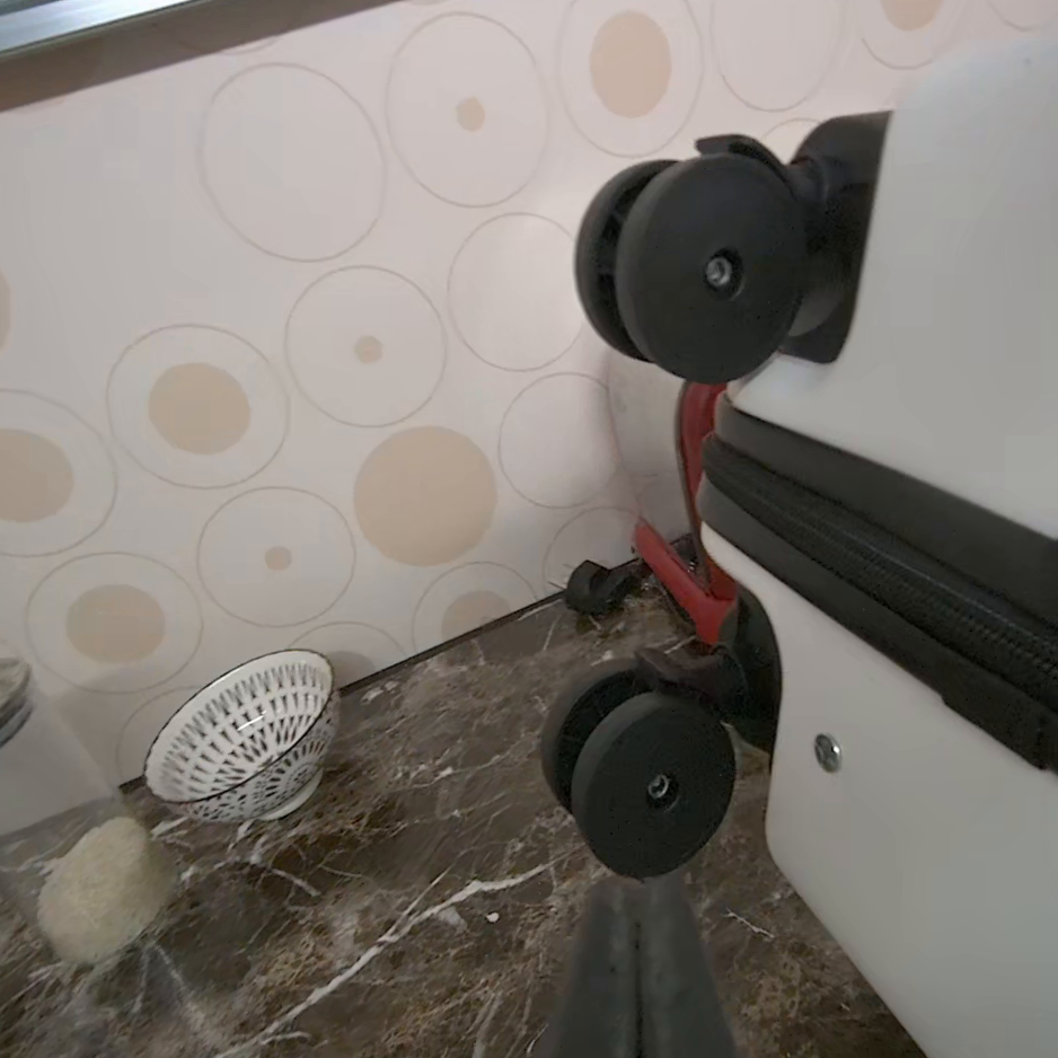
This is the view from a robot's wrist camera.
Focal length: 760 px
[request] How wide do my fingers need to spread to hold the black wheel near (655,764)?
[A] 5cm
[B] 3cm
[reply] [A] 5cm
